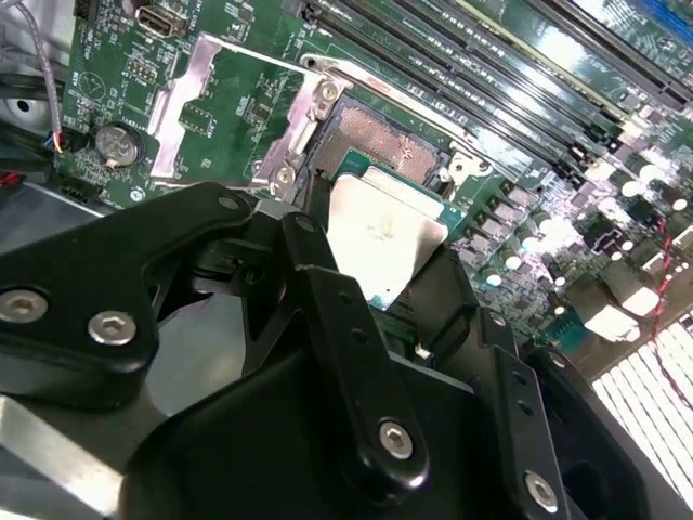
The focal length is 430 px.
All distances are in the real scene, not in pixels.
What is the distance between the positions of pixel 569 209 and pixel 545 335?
8.8cm

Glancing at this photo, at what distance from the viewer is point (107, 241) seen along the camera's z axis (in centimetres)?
7.6

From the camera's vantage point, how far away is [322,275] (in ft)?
0.294

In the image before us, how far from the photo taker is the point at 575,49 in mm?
176

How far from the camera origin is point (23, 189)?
0.215 m

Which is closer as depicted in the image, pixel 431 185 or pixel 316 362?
pixel 316 362

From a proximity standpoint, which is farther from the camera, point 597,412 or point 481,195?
point 481,195

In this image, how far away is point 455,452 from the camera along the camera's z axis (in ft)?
0.244

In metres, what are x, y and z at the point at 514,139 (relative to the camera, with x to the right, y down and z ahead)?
(0.079, -0.055, 0.198)

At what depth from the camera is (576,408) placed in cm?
9.9

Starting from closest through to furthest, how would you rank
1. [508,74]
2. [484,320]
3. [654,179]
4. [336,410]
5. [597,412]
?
1. [336,410]
2. [597,412]
3. [484,320]
4. [508,74]
5. [654,179]

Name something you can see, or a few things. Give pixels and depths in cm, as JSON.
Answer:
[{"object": "cpu cover", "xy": [233, 108], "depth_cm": 19.9}]

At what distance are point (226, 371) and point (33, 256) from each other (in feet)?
0.469

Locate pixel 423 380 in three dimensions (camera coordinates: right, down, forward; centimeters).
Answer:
(1.6, 2.5, 8.7)

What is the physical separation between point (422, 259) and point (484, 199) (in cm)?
8.4

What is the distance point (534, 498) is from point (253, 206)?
87mm

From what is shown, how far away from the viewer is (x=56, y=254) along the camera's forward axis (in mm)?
68

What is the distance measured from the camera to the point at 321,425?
66mm
